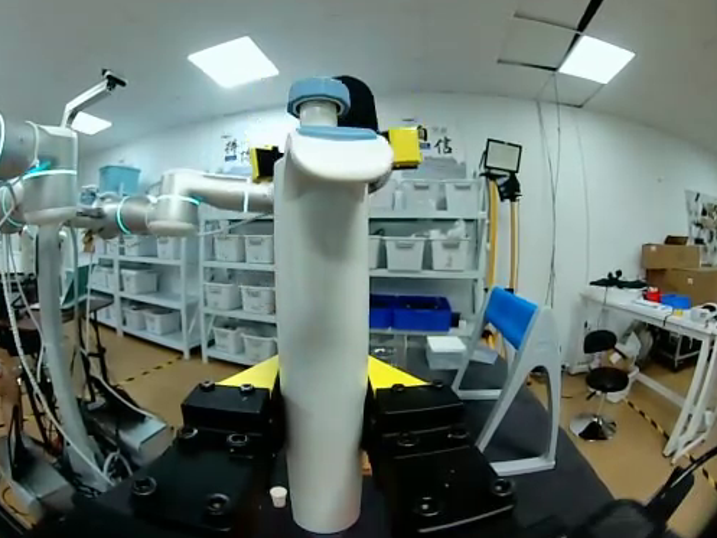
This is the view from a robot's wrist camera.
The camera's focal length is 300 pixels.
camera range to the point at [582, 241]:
2.40 m.
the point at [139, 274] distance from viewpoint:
2.67 m.
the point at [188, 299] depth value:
2.71 m.
